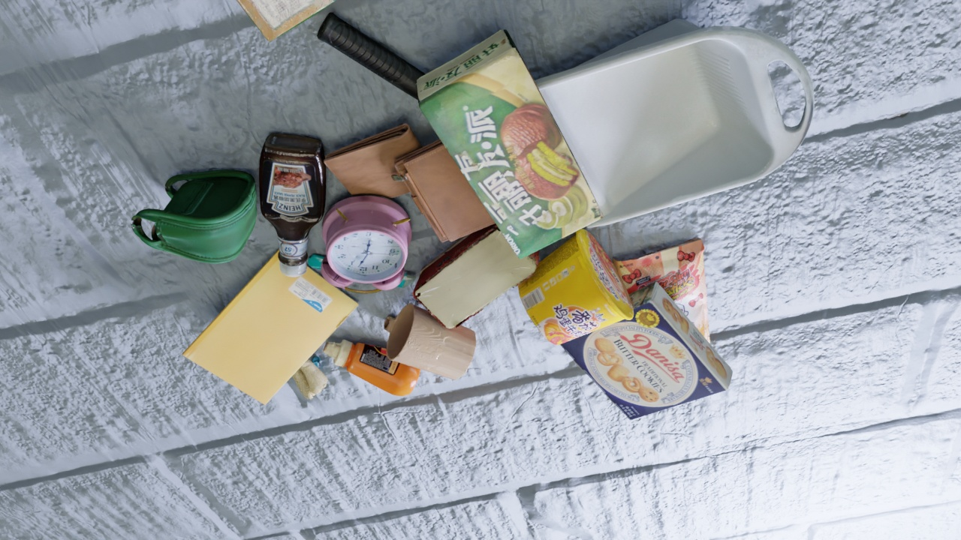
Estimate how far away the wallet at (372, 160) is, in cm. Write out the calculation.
Opposite edges: (325, 163), (419, 144)
Actual size ≈ 11.8 cm
Apparent size = √((419 − 325)² + (163 − 144)²) = 96 px
Focal length ≈ 690 px
Distance from the camera = focal length × actual size / apparent size = 690 × 11.8 / 96 = 84.8 cm
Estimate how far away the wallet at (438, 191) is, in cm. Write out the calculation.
Opposite edges: (413, 151), (469, 234)
Actual size ≈ 12.2 cm
Apparent size = √((469 − 413)² + (234 − 151)²) = 100 px
Distance from the camera = focal length × actual size / apparent size = 690 × 12.2 / 100 = 84.2 cm
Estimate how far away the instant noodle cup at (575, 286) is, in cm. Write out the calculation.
Opposite edges: (580, 230), (628, 319)
Actual size ≈ 13.8 cm
Apparent size = √((628 − 580)² + (319 − 230)²) = 101 px
Distance from the camera = focal length × actual size / apparent size = 690 × 13.8 / 101 = 94.3 cm
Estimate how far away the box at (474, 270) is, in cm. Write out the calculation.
Opposite edges: (440, 322), (535, 254)
Actual size ≈ 15.7 cm
Apparent size = √((535 − 440)² + (322 − 254)²) = 117 px
Distance from the camera = focal length × actual size / apparent size = 690 × 15.7 / 117 = 92.6 cm
